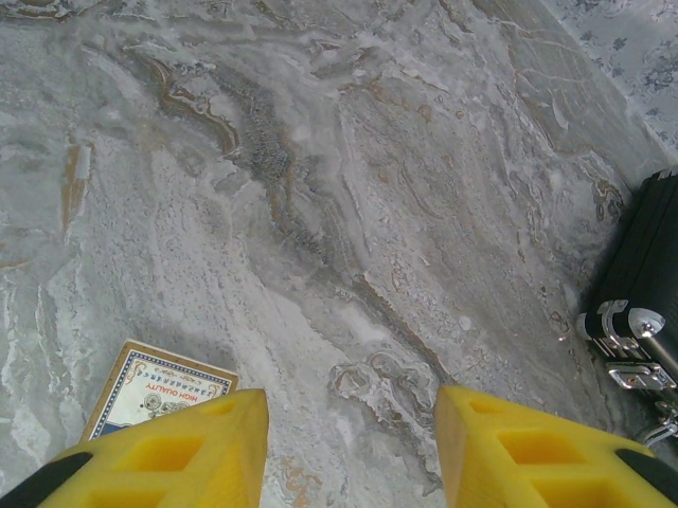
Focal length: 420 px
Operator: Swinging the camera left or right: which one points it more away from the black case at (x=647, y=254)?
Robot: left
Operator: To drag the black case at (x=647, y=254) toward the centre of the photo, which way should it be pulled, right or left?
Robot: left
